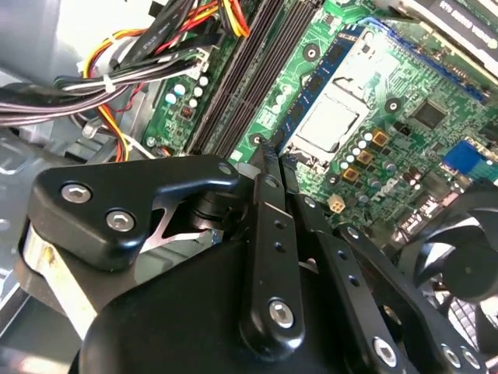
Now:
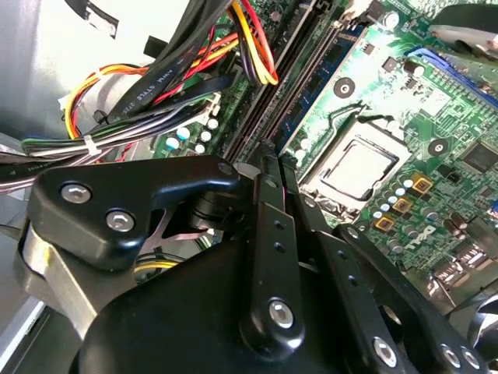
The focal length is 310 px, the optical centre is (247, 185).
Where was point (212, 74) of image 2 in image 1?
[201, 34]
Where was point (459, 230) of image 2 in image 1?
[414, 180]
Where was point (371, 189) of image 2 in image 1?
[338, 142]
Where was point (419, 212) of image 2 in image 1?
[381, 165]
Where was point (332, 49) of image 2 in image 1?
[299, 19]
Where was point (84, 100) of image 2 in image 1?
[98, 65]
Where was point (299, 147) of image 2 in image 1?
[275, 103]
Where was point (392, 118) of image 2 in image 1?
[352, 79]
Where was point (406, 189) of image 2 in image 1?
[367, 143]
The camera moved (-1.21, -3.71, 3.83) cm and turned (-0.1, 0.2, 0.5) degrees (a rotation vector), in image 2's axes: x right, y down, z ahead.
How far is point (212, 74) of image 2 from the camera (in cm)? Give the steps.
Same point in image 1: (201, 34)
Lens distortion: small
Corrected for the turn = (201, 34) rotated by (0.1, -0.2, -0.5) degrees = (199, 34)
Disparity in y = 34 − 74 = -40 px
Pixels from centre = 34 − 185 = -151 px
Depth = (focal length × move down − pixels from centre × move ahead) ÷ disparity = (310 × (-3.71) − (-151) × 3.83) ÷ (-40) = (-1150.1 − (-578.33)) ÷ (-40) = -571.77 ÷ (-40) = 14.3 cm
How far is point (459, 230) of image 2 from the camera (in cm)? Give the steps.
Same point in image 1: (414, 180)
Lens distortion: small
Corrected for the turn = (414, 180) rotated by (0.1, -0.2, -0.5) degrees = (413, 178)
Disparity in y = 178 − 230 = -52 px
Pixels from centre = 178 − 185 = -7 px
Depth = (focal length × move down − pixels from centre × move ahead) ÷ disparity = (310 × (-3.71) − (-7) × 3.83) ÷ (-52) = (-1150.1 − (-26.81)) ÷ (-52) = -1123.29 ÷ (-52) = 21.6 cm
